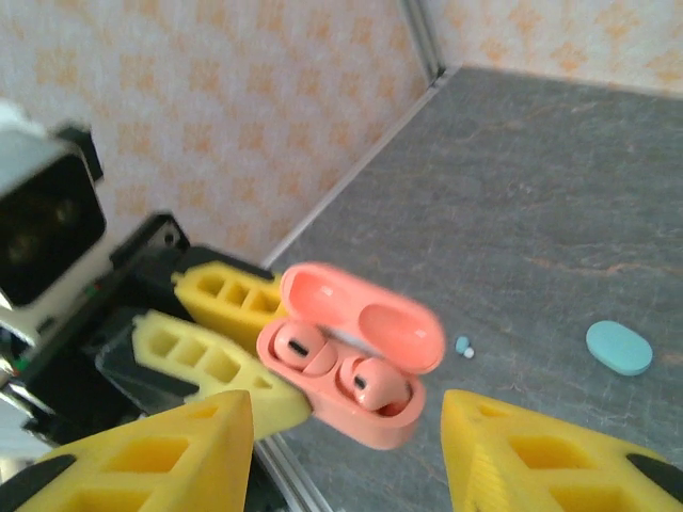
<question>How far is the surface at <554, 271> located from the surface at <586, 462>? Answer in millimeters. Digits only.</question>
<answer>500</answer>
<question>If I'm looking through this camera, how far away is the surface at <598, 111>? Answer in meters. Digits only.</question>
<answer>0.618</answer>
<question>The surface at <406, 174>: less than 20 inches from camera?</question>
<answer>No</answer>
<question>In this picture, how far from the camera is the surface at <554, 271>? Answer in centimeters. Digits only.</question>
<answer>51.2</answer>
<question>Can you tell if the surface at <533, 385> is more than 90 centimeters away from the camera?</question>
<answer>No</answer>
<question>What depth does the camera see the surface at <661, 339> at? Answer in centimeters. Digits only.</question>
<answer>42.3</answer>
